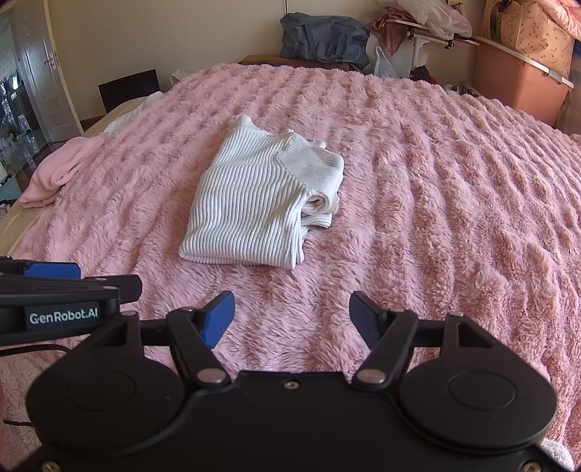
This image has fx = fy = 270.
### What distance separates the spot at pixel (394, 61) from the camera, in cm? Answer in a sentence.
The spot at pixel (394, 61) lies at roughly 138.0 centimeters from the camera.

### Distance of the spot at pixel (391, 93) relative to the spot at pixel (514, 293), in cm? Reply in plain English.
Straight-line distance, the spot at pixel (514, 293) to the spot at pixel (391, 93): 67.1 centimeters.

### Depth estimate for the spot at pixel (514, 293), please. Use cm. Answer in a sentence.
Looking through the camera, the spot at pixel (514, 293) is about 26.5 centimeters away.

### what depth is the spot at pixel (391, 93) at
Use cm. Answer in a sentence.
The spot at pixel (391, 93) is at a depth of 70.6 centimeters.

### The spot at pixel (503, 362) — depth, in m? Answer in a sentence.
From the viewpoint of this photo, the spot at pixel (503, 362) is 0.050 meters away.

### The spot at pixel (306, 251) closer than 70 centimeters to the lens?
Yes.

